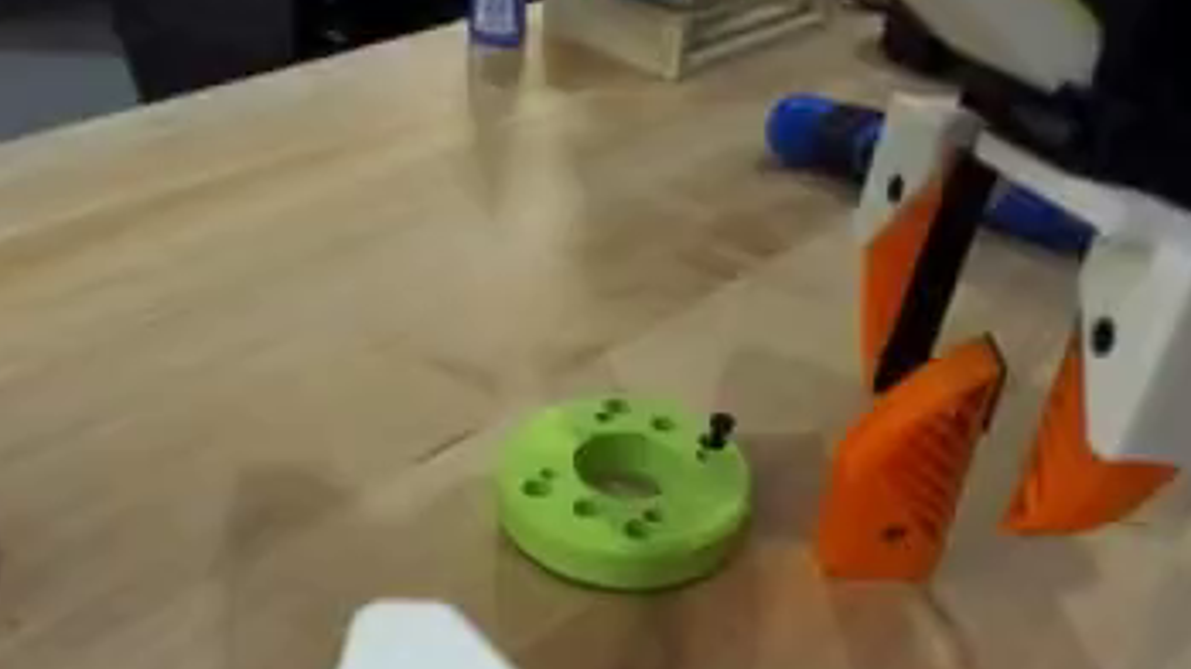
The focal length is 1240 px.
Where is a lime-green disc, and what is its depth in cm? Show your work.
Position in the image: (626, 482)
Edges: (499, 493), (749, 493)
Span in pixels = 749 - 499 = 250 px
Actual span: about 8.4 cm
Distance = focal length * actual span / span in pixels = 1240 * 8.4 / 250 = 41.7 cm
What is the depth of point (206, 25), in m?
2.521
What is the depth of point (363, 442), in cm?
45.6
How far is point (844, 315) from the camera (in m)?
0.573
